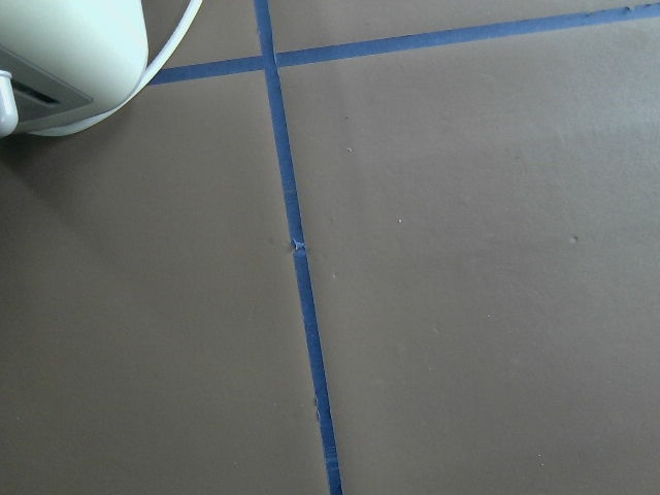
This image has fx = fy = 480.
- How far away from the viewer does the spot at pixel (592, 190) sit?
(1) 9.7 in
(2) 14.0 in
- (2)
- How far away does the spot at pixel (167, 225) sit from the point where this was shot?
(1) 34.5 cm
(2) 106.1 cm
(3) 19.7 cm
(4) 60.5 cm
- (1)
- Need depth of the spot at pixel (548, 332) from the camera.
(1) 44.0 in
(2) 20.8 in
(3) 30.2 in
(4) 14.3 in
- (4)
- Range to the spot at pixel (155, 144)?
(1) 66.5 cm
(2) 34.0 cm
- (2)
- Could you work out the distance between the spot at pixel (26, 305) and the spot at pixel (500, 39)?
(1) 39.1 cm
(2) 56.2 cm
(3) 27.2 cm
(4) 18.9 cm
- (1)
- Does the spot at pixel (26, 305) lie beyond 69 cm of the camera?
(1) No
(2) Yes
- (1)
